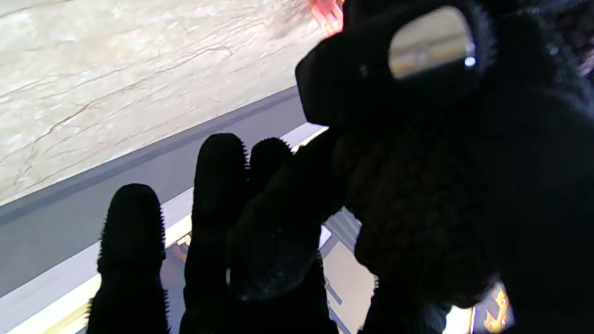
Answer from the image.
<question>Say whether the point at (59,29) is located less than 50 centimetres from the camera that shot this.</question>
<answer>yep</answer>
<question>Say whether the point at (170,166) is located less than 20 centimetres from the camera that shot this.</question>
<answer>nope</answer>
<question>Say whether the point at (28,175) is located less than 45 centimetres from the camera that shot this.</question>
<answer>yep</answer>
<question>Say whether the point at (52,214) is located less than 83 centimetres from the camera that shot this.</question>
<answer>yep</answer>
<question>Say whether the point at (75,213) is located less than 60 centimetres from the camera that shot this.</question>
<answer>yep</answer>
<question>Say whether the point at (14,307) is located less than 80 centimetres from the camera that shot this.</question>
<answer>yep</answer>
